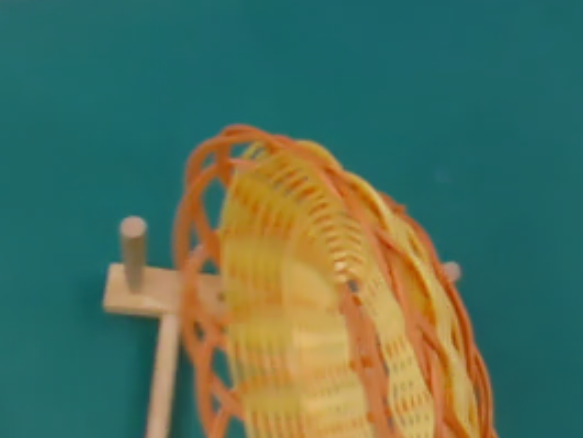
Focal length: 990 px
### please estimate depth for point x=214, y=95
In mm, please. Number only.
554

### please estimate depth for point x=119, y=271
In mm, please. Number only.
493

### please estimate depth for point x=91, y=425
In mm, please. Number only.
486

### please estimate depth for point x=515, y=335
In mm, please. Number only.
530

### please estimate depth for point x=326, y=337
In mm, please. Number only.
267

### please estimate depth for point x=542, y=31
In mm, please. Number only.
602

